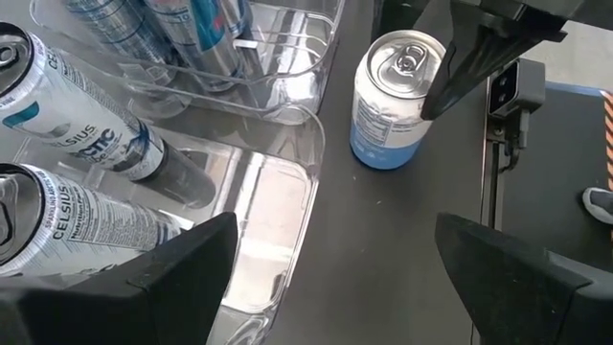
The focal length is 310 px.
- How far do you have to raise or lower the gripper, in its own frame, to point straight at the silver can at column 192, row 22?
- 87 mm up
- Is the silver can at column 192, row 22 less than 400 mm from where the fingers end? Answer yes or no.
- Yes
